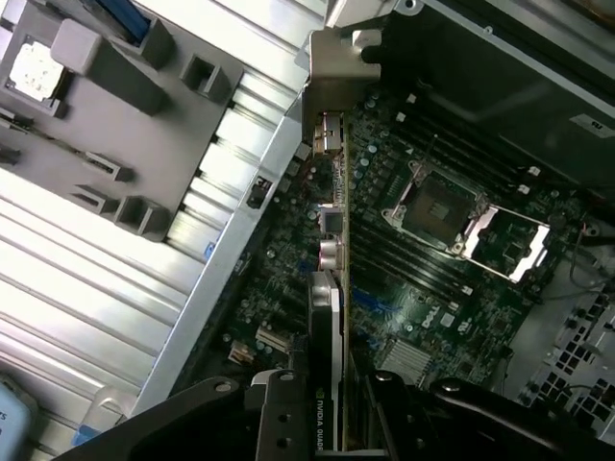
Comparing how far the gpu located at column 327, row 331 and the CPU socket located at column 437, row 206 are from the camera, the nearer is the gpu.
Point column 600, row 137 has a depth from the camera of 0.289 meters.
The camera sees point column 336, row 392 at a depth of 0.134 meters.
The camera is separated from point column 157, row 94 by 0.372 meters.
In this image, the depth of point column 330, row 341 is roughly 0.137 meters.
The 3D distance between point column 198, row 121 and the CPU socket located at column 437, row 206 comes to 0.262 meters.
Between point column 130, row 71 and point column 123, row 118, the lens is nearest to point column 130, row 71.
The range from the camera to point column 198, row 121 is 0.390 meters.
